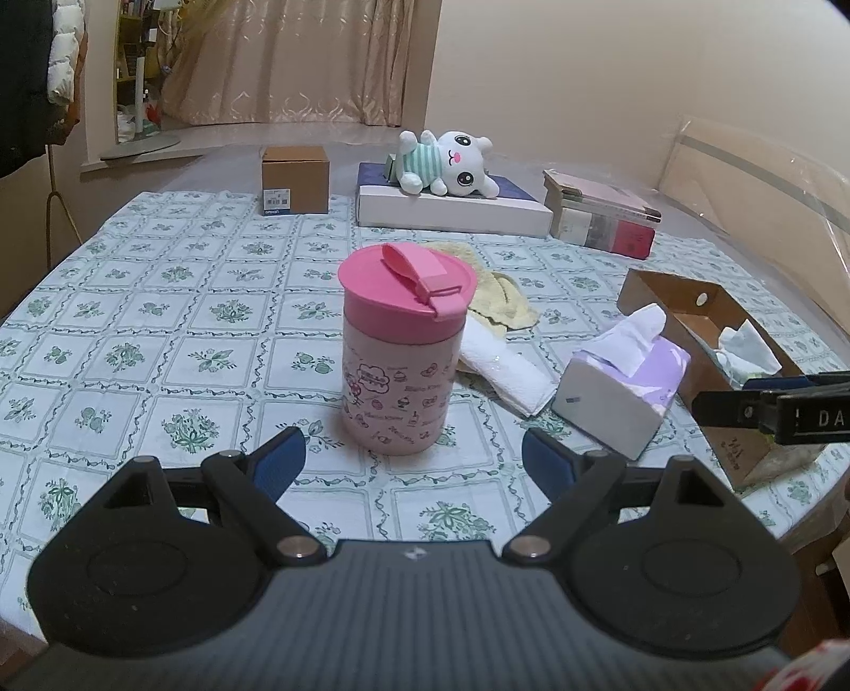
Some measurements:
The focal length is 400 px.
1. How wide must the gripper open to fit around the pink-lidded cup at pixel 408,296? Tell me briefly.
My estimate is 7.6 cm.
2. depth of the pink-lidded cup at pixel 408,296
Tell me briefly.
22.5 cm, roughly.
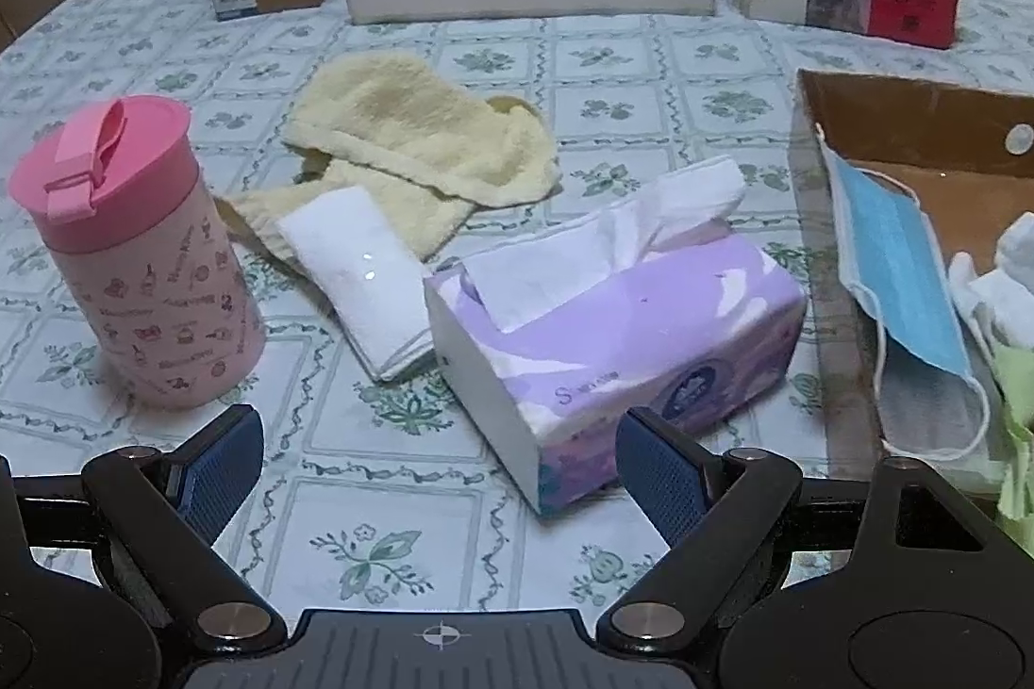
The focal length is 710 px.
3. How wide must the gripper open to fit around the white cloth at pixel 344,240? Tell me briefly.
My estimate is 4.7 cm.
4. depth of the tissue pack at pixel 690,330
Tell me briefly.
24.7 cm, roughly.
